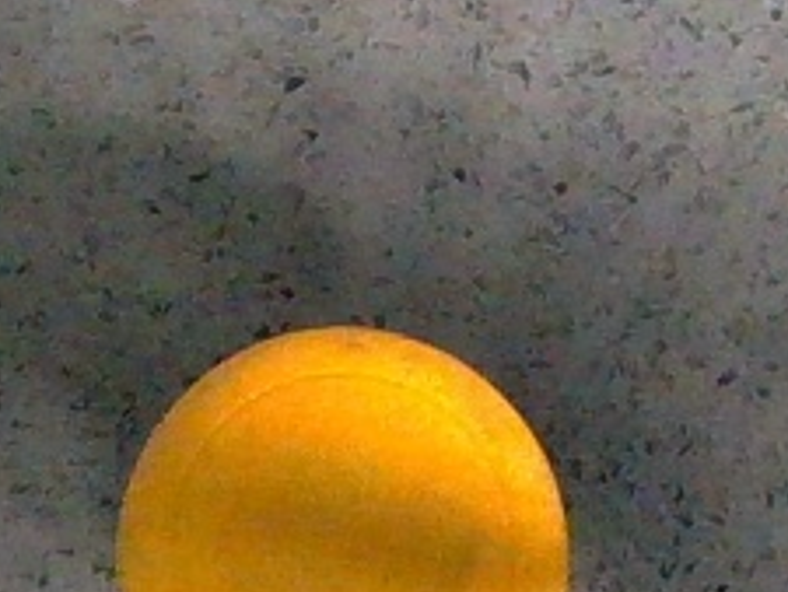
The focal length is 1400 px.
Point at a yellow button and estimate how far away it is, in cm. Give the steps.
Pixel: (341, 555)
Endpoints: (117, 558), (569, 558)
Apparent size = 569 − 117 = 452 px
True size ≈ 3.7 cm
Distance from the camera = focal length × true size ÷ apparent size = 1400 × 3.7 ÷ 452 = 11.5 cm
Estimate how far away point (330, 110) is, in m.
0.215
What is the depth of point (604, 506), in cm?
19.0
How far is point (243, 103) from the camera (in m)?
0.216
